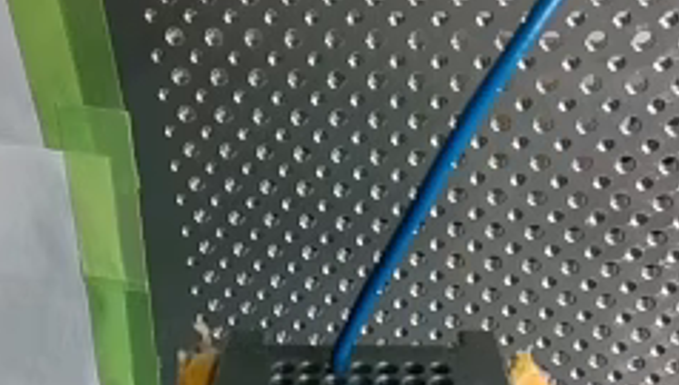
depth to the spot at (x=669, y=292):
44.7 centimetres
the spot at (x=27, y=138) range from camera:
47.5 centimetres
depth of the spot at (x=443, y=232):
45.4 centimetres
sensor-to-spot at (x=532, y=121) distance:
41.7 centimetres
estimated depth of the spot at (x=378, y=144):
43.7 centimetres
